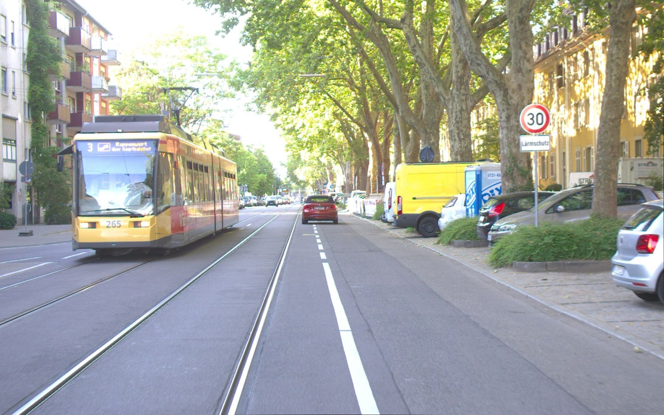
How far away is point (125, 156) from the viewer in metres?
27.8

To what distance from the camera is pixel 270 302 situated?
16556 millimetres

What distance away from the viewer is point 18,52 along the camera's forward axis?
2467 inches

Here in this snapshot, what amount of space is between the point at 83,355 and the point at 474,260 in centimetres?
1623

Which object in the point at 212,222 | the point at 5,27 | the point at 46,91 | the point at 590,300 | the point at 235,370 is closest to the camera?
the point at 235,370

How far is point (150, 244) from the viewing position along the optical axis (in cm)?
2707

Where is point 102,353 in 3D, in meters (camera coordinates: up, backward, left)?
(-1.44, -11.42, 2.19)

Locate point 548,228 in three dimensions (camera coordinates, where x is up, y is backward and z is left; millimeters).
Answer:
(-491, -22878, -4219)

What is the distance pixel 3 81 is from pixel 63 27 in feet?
45.4

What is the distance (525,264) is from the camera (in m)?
22.2

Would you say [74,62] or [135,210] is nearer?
[135,210]

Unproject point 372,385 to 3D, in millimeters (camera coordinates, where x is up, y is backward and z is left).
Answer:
(-1406, -9203, -332)

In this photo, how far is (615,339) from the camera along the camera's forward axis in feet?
43.0

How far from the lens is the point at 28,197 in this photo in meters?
64.7

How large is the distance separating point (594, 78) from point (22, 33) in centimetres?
3366

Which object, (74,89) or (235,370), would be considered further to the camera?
(74,89)

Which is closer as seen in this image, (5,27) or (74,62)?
(5,27)

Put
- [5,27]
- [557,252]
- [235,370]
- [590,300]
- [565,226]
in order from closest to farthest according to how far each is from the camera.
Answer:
[235,370] → [590,300] → [557,252] → [565,226] → [5,27]

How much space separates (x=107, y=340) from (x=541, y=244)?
1179 cm

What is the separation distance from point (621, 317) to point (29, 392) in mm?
8225

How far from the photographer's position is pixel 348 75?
78230 millimetres

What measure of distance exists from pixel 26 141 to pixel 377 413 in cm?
5895

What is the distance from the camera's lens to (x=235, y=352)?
36.7 ft
